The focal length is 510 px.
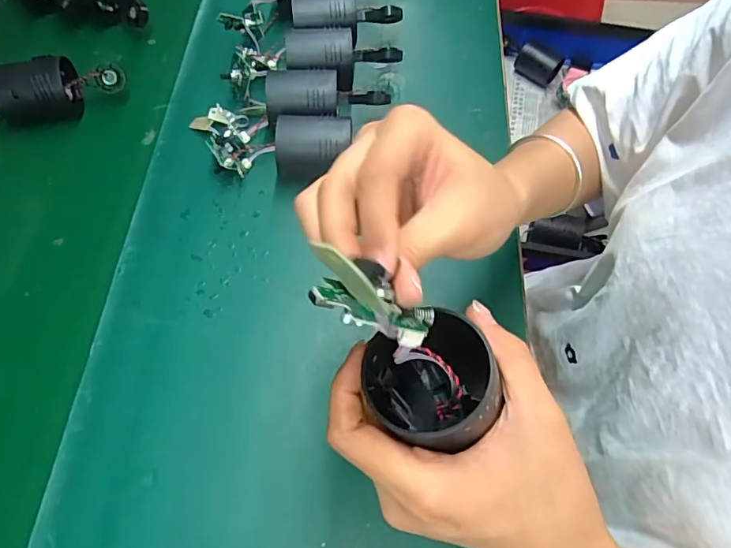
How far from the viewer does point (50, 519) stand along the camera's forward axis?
0.35m

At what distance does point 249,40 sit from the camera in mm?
546

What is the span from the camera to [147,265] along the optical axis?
1.423 feet

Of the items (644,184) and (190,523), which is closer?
(644,184)

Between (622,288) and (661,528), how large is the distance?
0.387ft

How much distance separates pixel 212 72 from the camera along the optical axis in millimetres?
545

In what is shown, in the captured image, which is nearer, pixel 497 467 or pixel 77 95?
pixel 497 467

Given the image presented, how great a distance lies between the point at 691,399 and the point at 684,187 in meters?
0.10

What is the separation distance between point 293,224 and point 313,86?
12.8 cm

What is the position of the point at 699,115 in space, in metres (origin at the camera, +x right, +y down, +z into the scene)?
(0.171, -0.082, 0.258)

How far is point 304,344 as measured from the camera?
1.370 ft

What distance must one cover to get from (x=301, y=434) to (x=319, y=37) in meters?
0.37

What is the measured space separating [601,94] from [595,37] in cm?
67.3

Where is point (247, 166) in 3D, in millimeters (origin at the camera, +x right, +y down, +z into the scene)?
(-113, -103, 474)

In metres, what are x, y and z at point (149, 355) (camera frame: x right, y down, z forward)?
(-0.170, 0.062, 0.402)

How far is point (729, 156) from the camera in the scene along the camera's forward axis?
0.23 m

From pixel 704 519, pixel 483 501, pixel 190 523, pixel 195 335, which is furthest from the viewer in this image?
pixel 195 335

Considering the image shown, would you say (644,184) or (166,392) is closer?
(644,184)

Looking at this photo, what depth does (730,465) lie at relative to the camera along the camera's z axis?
22.4 cm

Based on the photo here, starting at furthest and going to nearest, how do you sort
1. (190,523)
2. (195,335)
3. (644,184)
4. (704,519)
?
(195,335), (190,523), (644,184), (704,519)

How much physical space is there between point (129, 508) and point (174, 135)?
0.33 metres

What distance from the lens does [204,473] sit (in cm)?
37.0

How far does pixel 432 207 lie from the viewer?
216mm
